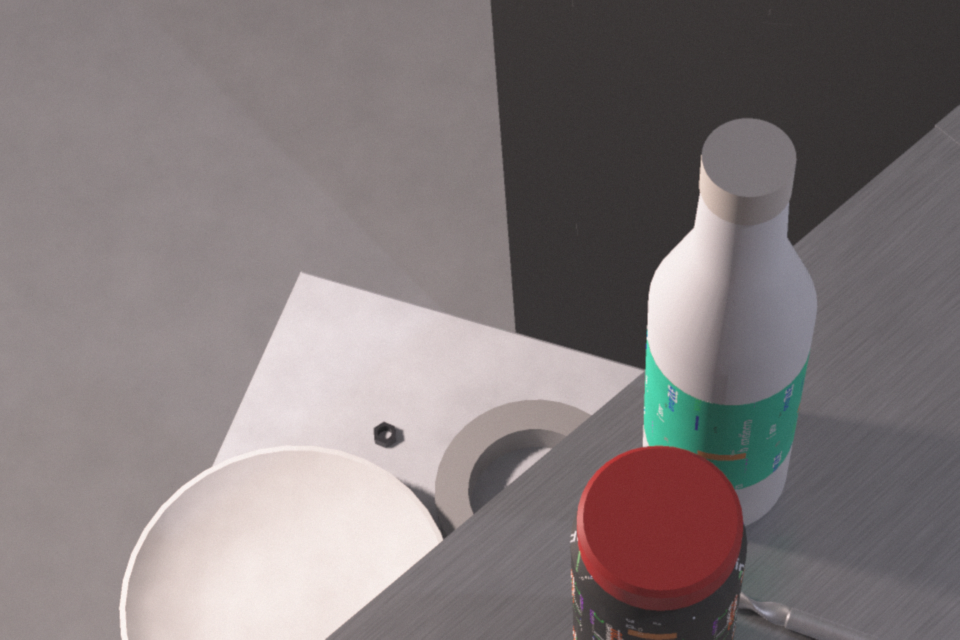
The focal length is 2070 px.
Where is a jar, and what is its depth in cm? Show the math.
Position in the image: (657, 549)
Edges: (570, 542), (746, 542)
Size in pixels = 746 - 570 = 176 px
Actual size ≈ 6.1 cm
Depth = focal length · actual size / size in pixels = 2070 · 6.1 / 176 = 71.7 cm
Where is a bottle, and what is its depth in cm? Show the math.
Position in the image: (733, 319)
Edges: (649, 304), (812, 333)
Size in pixels = √((812 - 649)² + (333 - 304)²) = 166 px
Actual size ≈ 5.8 cm
Depth = focal length · actual size / size in pixels = 2070 · 5.8 / 166 = 72.3 cm
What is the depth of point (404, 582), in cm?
84.2
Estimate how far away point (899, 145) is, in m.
1.577
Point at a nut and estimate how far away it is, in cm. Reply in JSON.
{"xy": [383, 428], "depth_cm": 122.5}
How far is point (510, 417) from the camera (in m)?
1.202
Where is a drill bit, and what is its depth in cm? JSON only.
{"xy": [802, 621], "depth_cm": 81.6}
